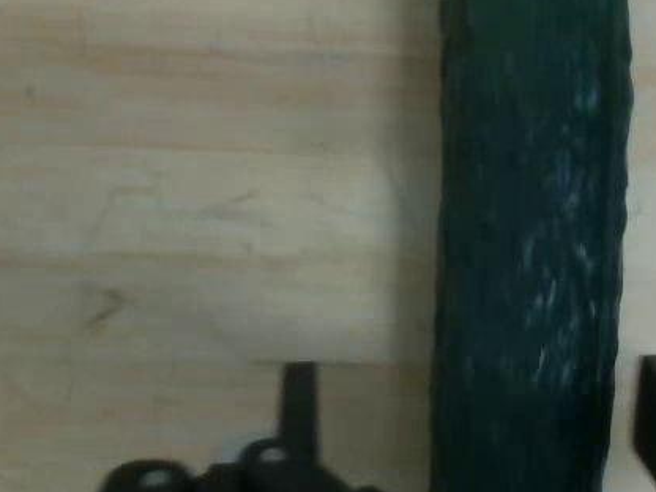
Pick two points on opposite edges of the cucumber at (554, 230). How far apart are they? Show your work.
True size ≈ 3.7 cm
Edges: (440, 228), (623, 232)
Size in pixels = √((623 - 440)² + (232 - 228)²) = 183 px
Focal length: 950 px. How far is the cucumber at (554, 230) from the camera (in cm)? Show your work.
Depth = focal length · true size / size in pixels = 950 · 3.7 / 183 = 19.2 cm
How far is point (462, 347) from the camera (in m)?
0.197
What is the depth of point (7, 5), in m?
0.232
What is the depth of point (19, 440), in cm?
22.5
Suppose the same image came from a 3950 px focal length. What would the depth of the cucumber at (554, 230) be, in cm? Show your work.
Depth = focal length · true size / size in pixels = 3950 · 3.7 / 183 = 79.9 cm
